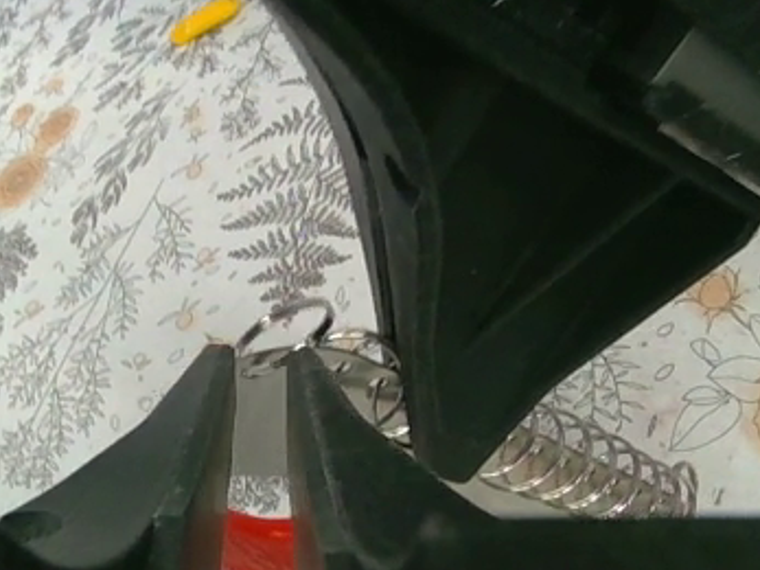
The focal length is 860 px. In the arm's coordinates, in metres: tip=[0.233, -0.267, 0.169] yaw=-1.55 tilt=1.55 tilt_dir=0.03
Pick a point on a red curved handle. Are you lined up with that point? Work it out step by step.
Red curved handle: at (255, 540)
Where the gripper would land, going straight down: (277, 385)
Offset right in the image ≈ -0.034 m
Offset up in the image ≈ -0.003 m
Image right, in the arm's axes = (cos(yaw), sin(yaw)) = (cos(-1.55), sin(-1.55)) = (0.021, -1.000)
Image up, in the arm's axes = (-sin(yaw), cos(yaw)) = (1.000, 0.021)
Move = offset right × image right + offset up × image up = -0.034 × (0.021, -1.000) + (-0.003) × (1.000, 0.021) = (-0.004, 0.034) m
Target = tip + move = (0.233, -0.267) + (-0.004, 0.034) = (0.229, -0.233) m
Length of the move = √((-0.004)² + 0.034²) = 0.034 m
Lined up (within 0.02 m)? 0.034 ≥ 0.02, so no
